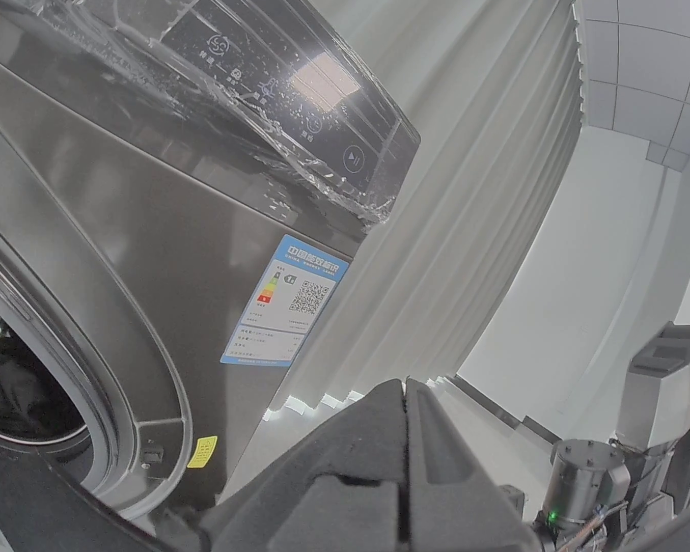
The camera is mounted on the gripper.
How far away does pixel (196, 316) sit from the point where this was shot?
Approximately 16.7 cm.
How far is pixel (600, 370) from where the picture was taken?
Approximately 143.0 cm.
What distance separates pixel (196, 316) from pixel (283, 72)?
Approximately 15.7 cm.
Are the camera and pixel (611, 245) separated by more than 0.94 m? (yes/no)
Yes.
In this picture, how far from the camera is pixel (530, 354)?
Approximately 179.8 cm.
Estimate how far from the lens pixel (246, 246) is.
Approximately 16.4 cm.
